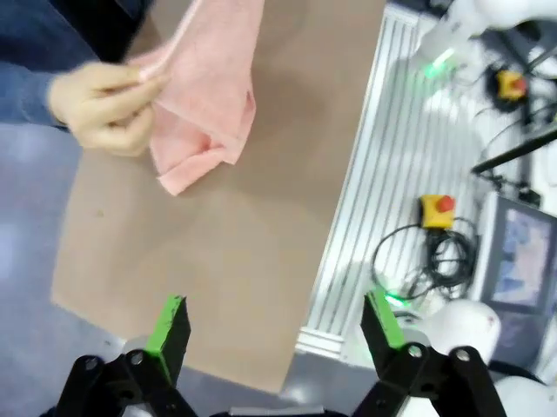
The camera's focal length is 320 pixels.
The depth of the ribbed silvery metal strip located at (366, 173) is 77.5 centimetres.
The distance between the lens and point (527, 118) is 74.9 centimetres.
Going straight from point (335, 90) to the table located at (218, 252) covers 42.7 centimetres.
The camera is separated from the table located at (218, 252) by 62.8 centimetres.
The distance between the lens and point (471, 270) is 73.3 centimetres.
